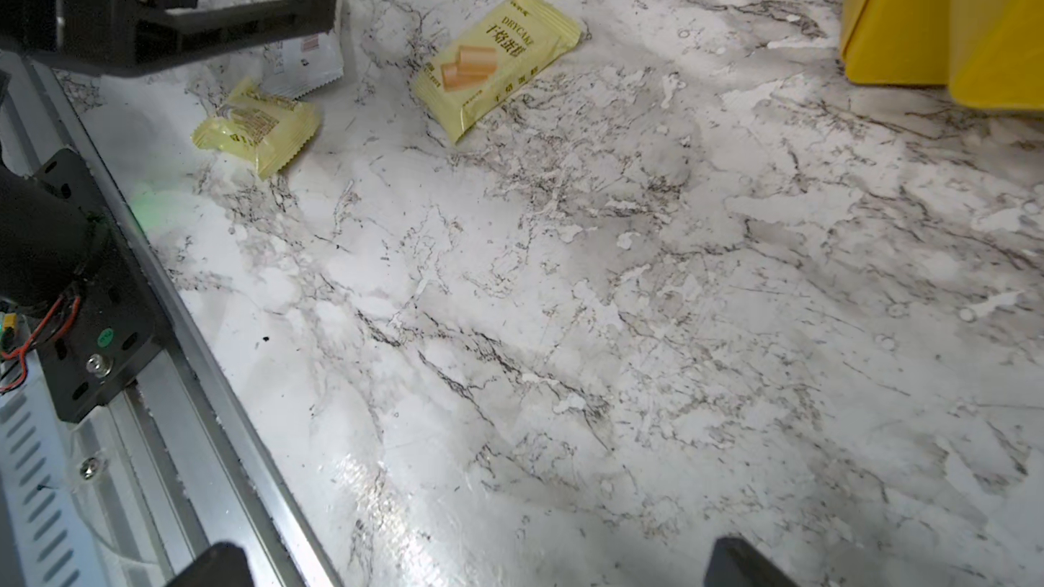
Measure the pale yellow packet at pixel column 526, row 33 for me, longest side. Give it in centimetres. Estimated 8.6 cm.
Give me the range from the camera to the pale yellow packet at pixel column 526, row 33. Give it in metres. Maybe 0.265 m.
